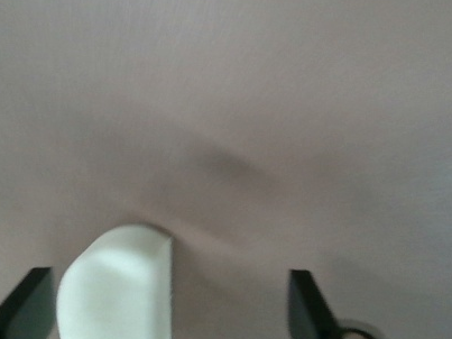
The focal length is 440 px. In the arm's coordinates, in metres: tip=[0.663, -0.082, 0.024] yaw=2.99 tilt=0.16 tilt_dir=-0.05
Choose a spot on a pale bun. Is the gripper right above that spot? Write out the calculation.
Pale bun: at (114, 310)
Where the gripper would land: (183, 270)
Error right in the picture: about -0.022 m
Error up in the picture: about -0.004 m
Picture right, in the arm's axes = (cos(yaw), sin(yaw)) = (cos(2.99), sin(2.99)) = (-0.989, 0.151)
Picture up, in the arm's axes = (-sin(yaw), cos(yaw)) = (-0.151, -0.989)
Move = error right * picture right + error up * picture up = -0.022 * (-0.989, 0.151) + (-0.004) * (-0.151, -0.989) = (0.022, 0.001) m
Target = tip + move = (0.663, -0.082) + (0.022, 0.001) = (0.685, -0.081) m
Length of the move = sqrt(0.022^2 + 0.001^2) = 0.022 m
Lined up (within 0.02 m)? 0.022 >= 0.02, so no
